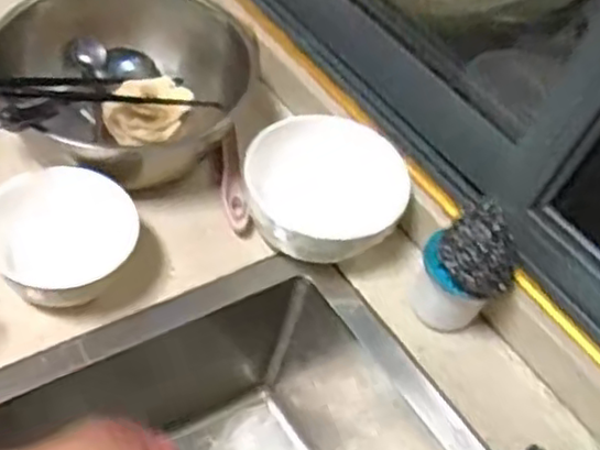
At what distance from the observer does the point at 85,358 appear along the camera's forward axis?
1.676 feet

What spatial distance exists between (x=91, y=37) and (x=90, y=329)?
31.3cm

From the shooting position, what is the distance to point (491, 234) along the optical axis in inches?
20.72

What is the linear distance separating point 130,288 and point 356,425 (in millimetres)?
275

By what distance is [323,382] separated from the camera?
719mm

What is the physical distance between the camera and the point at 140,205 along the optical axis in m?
0.604

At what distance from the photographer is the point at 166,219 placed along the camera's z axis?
60.9cm

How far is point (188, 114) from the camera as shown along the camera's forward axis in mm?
691

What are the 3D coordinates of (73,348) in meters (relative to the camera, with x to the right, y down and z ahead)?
(-0.169, 0.092, 0.511)

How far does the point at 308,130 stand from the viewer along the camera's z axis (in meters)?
0.618

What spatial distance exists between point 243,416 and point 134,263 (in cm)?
22.8

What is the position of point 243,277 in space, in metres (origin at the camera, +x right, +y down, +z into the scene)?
(-0.048, 0.044, 0.591)

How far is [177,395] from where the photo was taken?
0.727 meters

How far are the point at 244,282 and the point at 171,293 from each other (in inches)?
2.41

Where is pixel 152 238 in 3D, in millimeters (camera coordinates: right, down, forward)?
(-121, 11, 579)

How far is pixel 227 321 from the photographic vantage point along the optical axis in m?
0.732

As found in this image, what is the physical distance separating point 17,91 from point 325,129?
0.830ft

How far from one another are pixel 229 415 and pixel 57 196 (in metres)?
0.294
